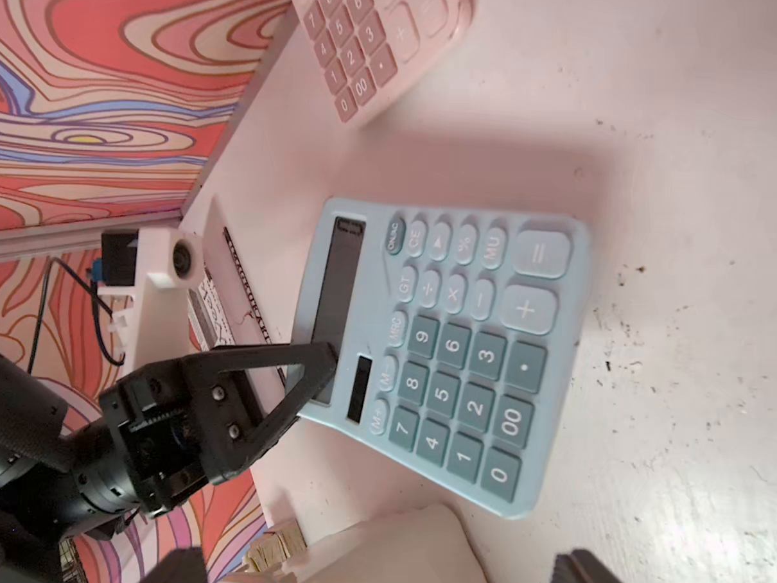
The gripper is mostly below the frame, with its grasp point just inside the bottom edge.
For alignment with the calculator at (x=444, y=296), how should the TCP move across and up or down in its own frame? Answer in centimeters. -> Right: 2.5 cm, up: 1.0 cm.
